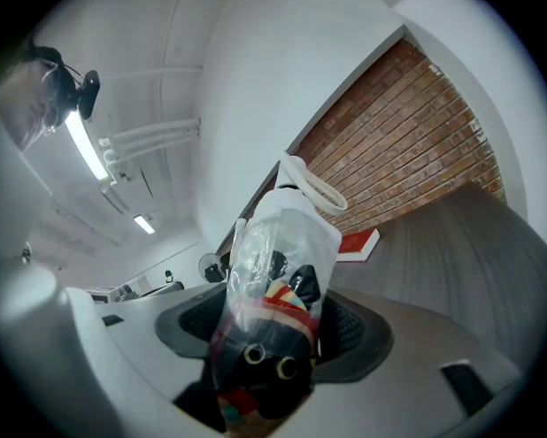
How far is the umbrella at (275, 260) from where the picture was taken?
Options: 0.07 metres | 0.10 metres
0.07 metres
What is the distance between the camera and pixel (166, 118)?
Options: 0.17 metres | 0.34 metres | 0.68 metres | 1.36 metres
1.36 metres
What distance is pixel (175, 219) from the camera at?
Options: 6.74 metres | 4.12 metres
4.12 metres
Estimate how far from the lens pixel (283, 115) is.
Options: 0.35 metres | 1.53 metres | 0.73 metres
0.73 metres
